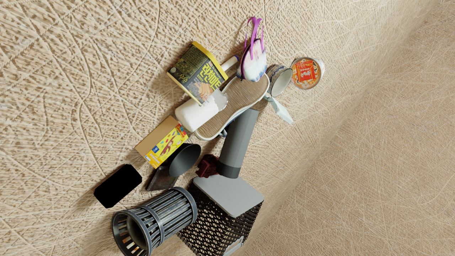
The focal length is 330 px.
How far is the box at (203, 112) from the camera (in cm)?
88.8
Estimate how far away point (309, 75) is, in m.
1.208
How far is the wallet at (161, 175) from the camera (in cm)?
102.2
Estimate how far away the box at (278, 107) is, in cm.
117.8
